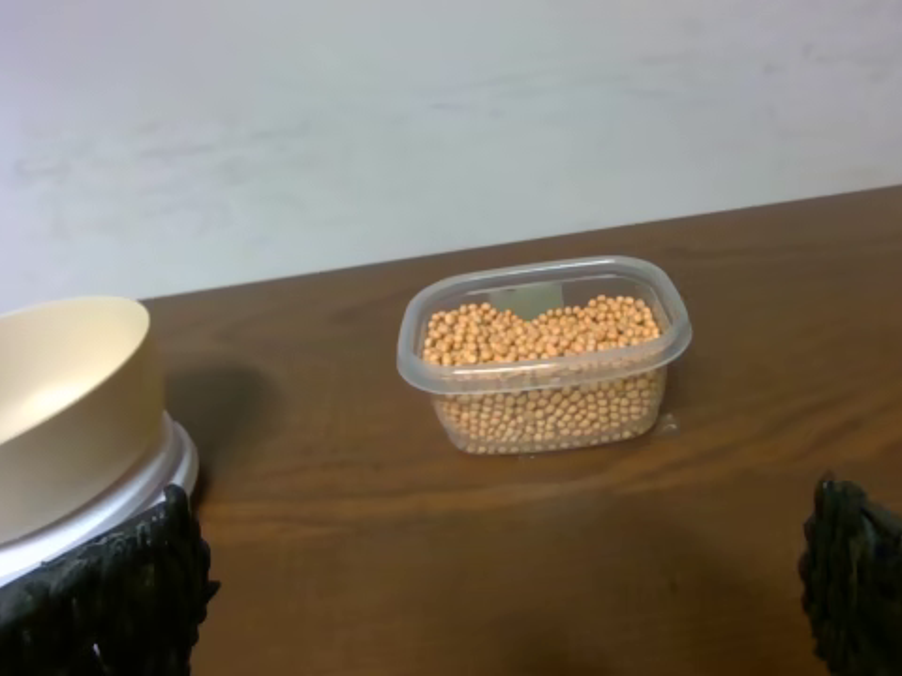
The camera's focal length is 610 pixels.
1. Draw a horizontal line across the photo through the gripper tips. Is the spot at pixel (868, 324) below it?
No.
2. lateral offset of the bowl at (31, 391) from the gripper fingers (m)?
Left by 0.291 m.
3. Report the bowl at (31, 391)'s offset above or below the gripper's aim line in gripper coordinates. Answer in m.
Down by 0.118 m.
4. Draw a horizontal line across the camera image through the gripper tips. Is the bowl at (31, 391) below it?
No.
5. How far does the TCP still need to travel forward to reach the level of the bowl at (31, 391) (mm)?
255 mm.
